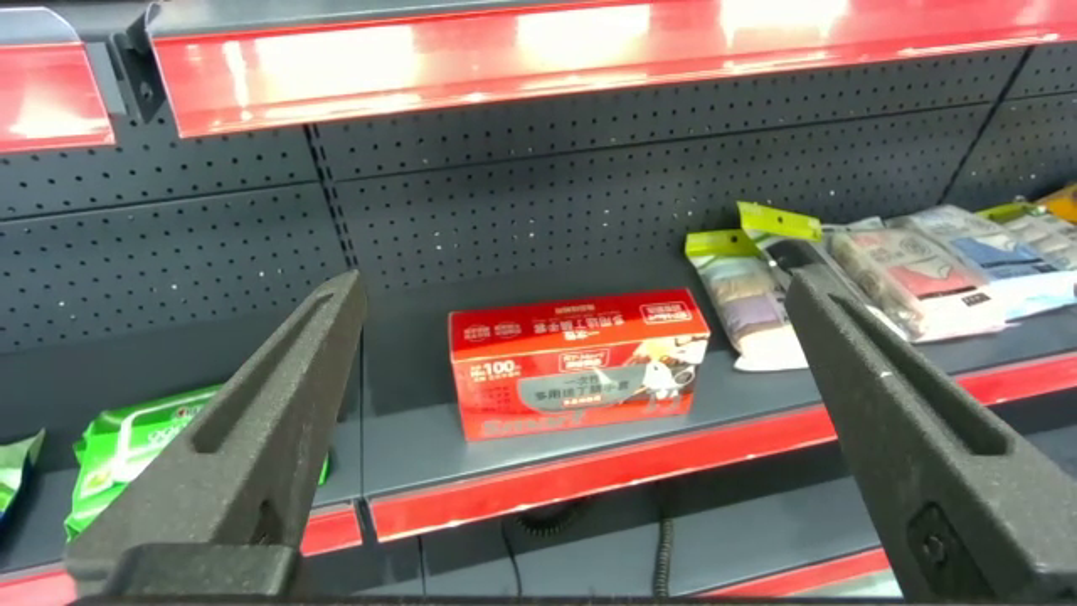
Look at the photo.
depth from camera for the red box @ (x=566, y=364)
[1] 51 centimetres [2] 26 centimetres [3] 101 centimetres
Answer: 1
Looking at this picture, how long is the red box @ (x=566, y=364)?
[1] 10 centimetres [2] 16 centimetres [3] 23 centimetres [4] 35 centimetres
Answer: 3
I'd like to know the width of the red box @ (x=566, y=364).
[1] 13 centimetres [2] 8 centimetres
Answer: 1
